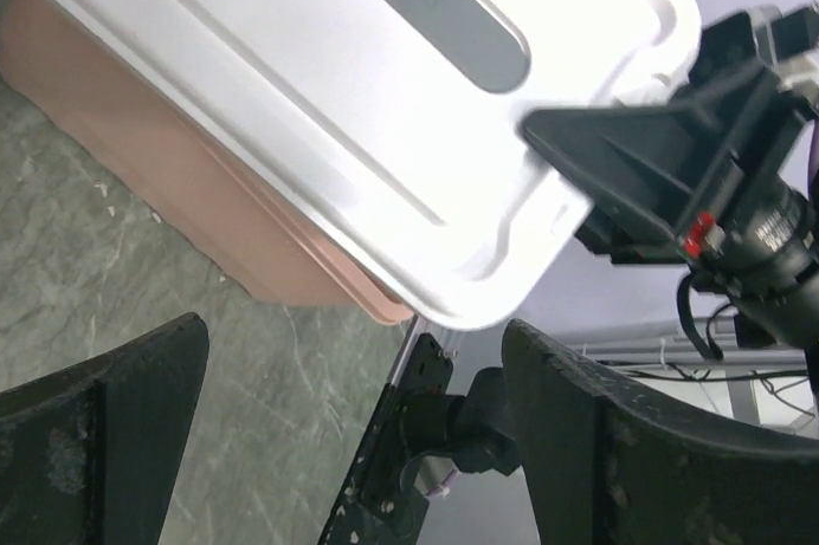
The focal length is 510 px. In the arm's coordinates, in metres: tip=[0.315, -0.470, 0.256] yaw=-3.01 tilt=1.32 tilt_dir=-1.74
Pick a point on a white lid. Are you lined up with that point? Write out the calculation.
White lid: pixel (303, 71)
Going straight down, the gripper lands at: (55, 367)
Error right in the picture: about 0.003 m
Error up in the picture: about 0.106 m
Picture right, in the arm's axes = (cos(yaw), sin(yaw)) = (cos(-3.01), sin(-3.01)) = (-0.991, -0.131)
Picture up, in the arm's axes = (-sin(yaw), cos(yaw)) = (0.131, -0.991)
Move = error right * picture right + error up * picture up = 0.003 * (-0.991, -0.131) + 0.106 * (0.131, -0.991) = (0.011, -0.105) m
Target = tip + move = (0.315, -0.470) + (0.011, -0.105) = (0.326, -0.575) m
Length of the move = sqrt(0.011^2 + (-0.105)^2) = 0.106 m
Lined up (within 0.02 m)? 0.106 >= 0.02, so no
